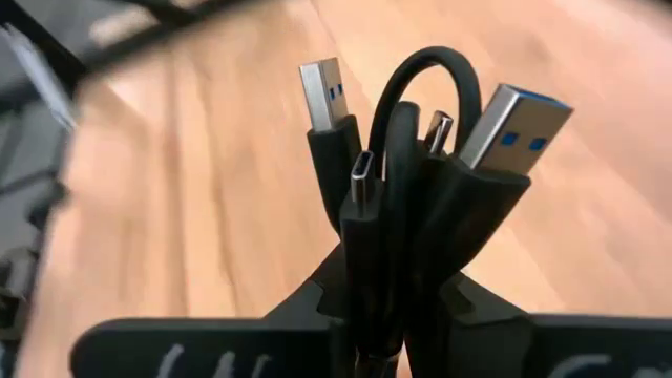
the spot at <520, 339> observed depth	39 mm.
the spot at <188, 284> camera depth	308 mm.
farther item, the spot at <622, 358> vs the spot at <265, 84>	The spot at <265, 84>.
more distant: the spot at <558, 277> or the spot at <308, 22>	The spot at <308, 22>.
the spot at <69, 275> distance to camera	354 mm.
